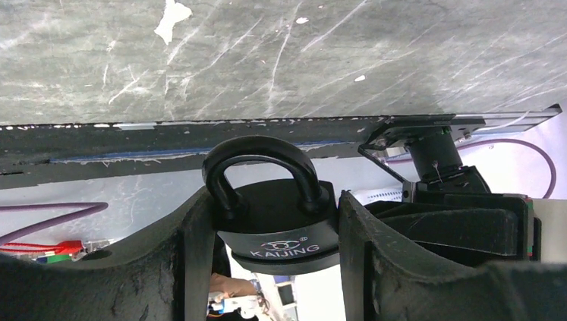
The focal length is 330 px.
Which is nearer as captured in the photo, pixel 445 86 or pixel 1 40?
pixel 1 40

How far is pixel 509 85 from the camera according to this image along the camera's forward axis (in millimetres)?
402

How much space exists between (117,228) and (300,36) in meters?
0.536

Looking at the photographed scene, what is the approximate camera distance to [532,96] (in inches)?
18.05

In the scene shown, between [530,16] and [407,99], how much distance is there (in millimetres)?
135

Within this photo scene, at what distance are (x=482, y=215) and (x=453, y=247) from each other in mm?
23

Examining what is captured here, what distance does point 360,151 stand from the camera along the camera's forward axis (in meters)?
0.475

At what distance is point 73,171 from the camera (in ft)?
1.140

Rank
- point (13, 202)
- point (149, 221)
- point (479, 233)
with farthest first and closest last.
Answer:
point (149, 221), point (13, 202), point (479, 233)

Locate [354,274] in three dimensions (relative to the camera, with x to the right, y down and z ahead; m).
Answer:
(0.022, 0.035, 0.102)

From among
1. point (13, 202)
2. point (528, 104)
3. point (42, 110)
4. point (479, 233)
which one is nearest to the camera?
point (479, 233)

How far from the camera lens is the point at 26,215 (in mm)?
450

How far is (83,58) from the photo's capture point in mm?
209

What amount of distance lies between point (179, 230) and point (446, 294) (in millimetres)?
72

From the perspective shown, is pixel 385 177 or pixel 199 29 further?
pixel 385 177

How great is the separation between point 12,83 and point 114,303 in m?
0.227

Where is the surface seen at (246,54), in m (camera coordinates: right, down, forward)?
(-0.027, -0.077, 0.239)

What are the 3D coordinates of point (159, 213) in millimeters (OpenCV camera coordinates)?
(-215, 92, 578)

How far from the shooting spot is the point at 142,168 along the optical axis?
14.91 inches

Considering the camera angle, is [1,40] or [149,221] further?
[149,221]

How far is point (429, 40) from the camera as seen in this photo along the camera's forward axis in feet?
0.892

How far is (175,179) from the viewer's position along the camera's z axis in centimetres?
43.8

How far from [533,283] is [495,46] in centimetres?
34.8
